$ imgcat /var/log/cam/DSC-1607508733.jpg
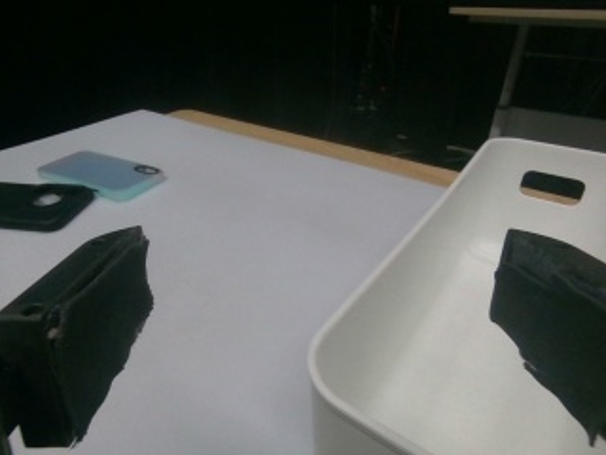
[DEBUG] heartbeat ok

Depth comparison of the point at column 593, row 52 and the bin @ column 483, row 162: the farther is the point at column 593, row 52.
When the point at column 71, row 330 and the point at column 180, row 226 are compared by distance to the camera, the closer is the point at column 71, row 330.
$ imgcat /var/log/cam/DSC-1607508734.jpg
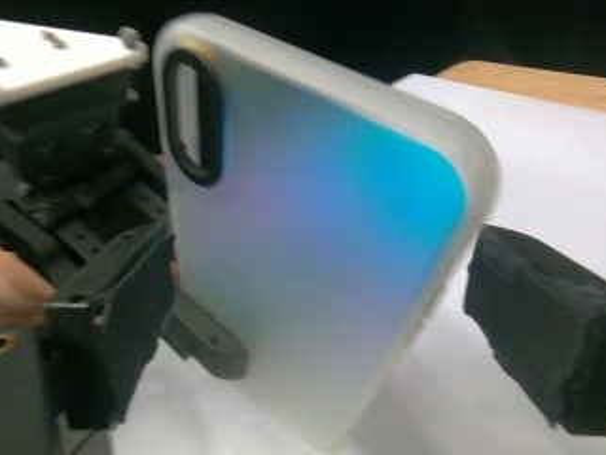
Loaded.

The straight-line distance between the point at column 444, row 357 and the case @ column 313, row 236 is 0.197 m.
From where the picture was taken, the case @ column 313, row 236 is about 0.095 m away.
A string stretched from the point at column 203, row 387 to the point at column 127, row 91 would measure 0.210 m.
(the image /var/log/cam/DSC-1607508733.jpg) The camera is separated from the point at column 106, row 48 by 1.203 m.
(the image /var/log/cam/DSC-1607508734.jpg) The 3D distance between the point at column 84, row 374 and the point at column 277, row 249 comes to 0.053 m.
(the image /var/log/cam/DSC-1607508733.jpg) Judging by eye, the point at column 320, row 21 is 1.416 m from the camera.
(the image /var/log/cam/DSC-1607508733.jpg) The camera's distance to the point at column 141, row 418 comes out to 0.216 m.
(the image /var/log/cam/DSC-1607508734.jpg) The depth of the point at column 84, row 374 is 0.063 m.
